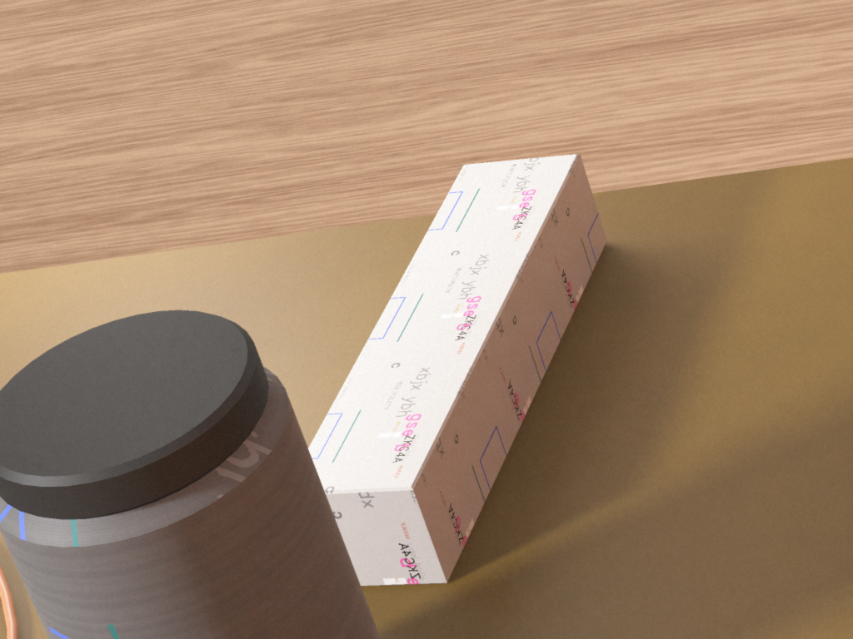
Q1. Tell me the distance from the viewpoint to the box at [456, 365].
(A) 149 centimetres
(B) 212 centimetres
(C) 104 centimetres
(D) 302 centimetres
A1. (C) 104 centimetres

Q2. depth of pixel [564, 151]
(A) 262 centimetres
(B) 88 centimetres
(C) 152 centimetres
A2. (A) 262 centimetres

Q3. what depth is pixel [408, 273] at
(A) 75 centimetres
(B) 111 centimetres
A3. (B) 111 centimetres

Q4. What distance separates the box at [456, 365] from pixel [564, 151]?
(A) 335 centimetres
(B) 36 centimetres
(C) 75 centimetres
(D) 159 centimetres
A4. (D) 159 centimetres

